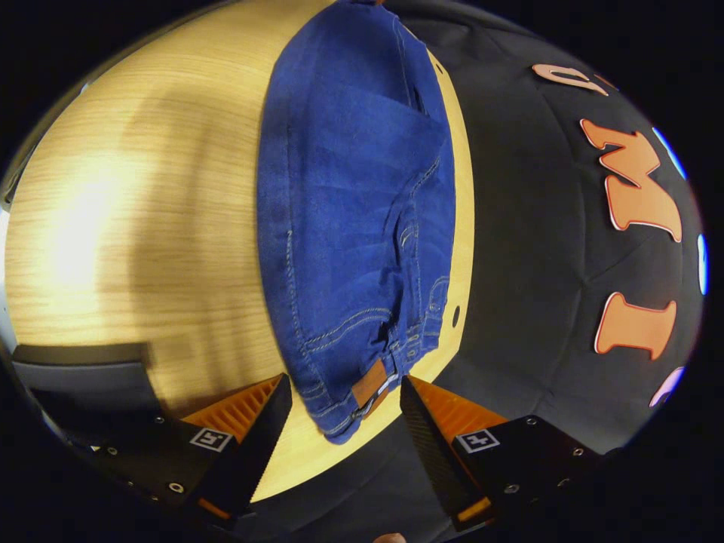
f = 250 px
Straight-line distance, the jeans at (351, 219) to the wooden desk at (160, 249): 0.12 m.
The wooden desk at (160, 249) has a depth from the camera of 0.08 m.
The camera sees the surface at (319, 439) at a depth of 0.17 m.
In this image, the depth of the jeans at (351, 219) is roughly 0.16 m.
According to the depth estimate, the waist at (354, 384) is 0.17 m from the camera.
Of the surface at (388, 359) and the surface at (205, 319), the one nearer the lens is the surface at (205, 319).
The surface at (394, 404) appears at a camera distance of 0.28 m.
